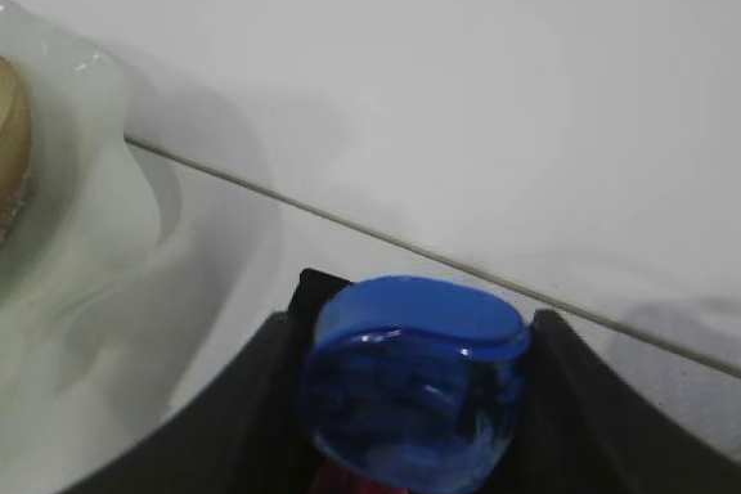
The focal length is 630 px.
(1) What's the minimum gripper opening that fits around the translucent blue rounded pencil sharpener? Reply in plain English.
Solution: Something like 3.7 centimeters.
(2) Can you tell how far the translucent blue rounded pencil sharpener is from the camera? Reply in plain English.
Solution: I'd estimate 10.3 centimeters.
